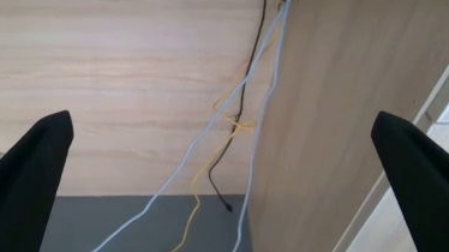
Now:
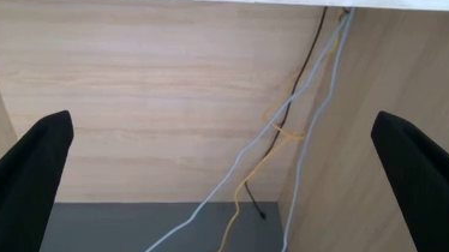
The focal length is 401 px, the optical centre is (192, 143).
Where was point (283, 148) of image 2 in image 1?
[243, 139]
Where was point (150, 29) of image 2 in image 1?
[95, 21]
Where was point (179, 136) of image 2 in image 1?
[138, 128]
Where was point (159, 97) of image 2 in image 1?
[112, 90]
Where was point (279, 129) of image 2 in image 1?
[233, 120]
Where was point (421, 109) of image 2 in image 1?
[339, 94]
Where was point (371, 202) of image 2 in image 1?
[307, 189]
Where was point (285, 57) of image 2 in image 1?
[233, 47]
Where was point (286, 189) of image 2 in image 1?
[250, 181]
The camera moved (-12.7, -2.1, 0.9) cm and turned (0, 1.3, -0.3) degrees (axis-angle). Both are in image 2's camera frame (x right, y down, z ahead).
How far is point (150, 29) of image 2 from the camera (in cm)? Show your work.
Same point in image 1: (95, 21)
Lens distortion: small
Without the rotation = (95, 21) rotated by (0, -1.3, 0.3) degrees = (86, 20)
Disparity in x = 86 - 150 = -64 px
Pixels from centre = 86 - 192 = -106 px
Depth = (focal length * move right - pixels from centre * move ahead) / disparity = (401 * (-12.7) - (-106) * 0.9) / (-64) = (-5092.7 - (-95.4)) / (-64) = -4997.3 / (-64) = 78.1 cm
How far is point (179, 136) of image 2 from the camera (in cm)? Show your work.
Same point in image 1: (138, 128)
Lens distortion: small
Without the rotation = (138, 128) rotated by (0, -1.3, 0.3) degrees = (129, 128)
Disparity in x = 129 - 179 = -50 px
Pixels from centre = 129 - 192 = -63 px
Depth = (focal length * move right - pixels from centre * move ahead) / disparity = (401 * (-12.7) - (-63) * 0.9) / (-50) = (-5092.7 - (-56.7)) / (-50) = -5036 / (-50) = 100.7 cm
